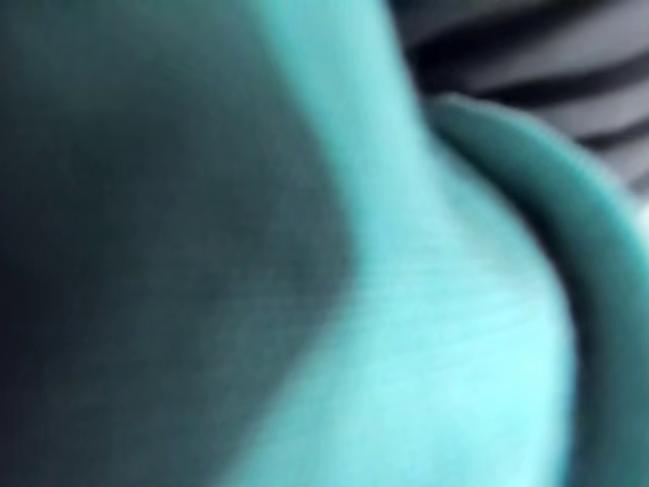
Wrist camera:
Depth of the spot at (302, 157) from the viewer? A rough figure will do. Seen from the camera, the spot at (302, 157) lies at a depth of 0.04 metres.
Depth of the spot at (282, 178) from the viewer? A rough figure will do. Seen from the camera, the spot at (282, 178) lies at a depth of 0.06 metres.
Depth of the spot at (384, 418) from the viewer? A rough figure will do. Seen from the camera, the spot at (384, 418) lies at a depth of 0.08 metres.
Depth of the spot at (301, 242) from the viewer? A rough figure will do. Seen from the camera, the spot at (301, 242) lies at a depth of 0.06 metres.
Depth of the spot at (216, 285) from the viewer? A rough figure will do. Seen from the camera, the spot at (216, 285) lies at a depth of 0.03 metres.
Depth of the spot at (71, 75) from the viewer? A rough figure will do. Seen from the camera, the spot at (71, 75) lies at a depth of 0.05 metres.
